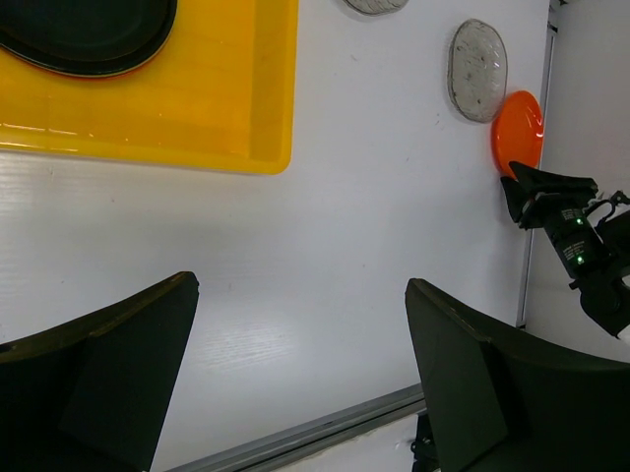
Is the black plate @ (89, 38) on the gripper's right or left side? Going by the photo, left.
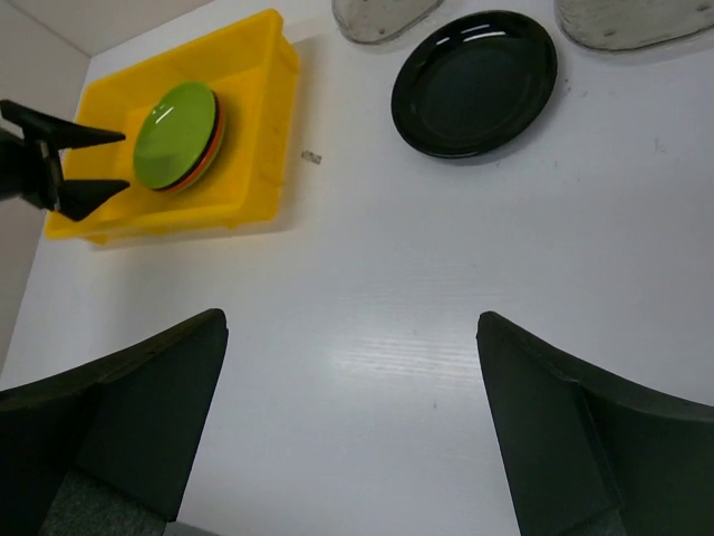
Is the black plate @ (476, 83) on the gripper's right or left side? Going by the photo, right.
